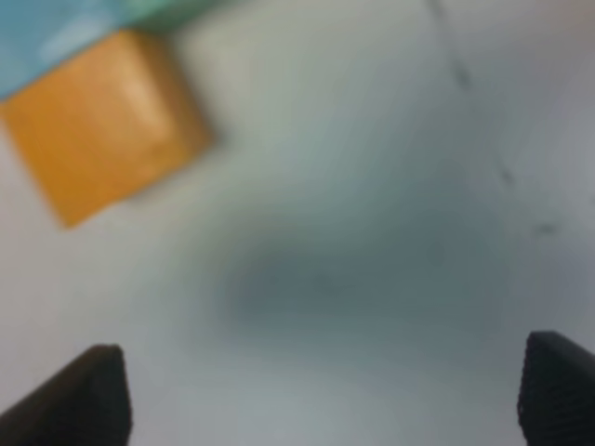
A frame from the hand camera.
* **the orange block side relative to gripper (left/right):** left
* **Up/down (gripper camera) from the tool axis to the orange block:** up
* **forward reach from fingertips to the orange block:** 6.8cm
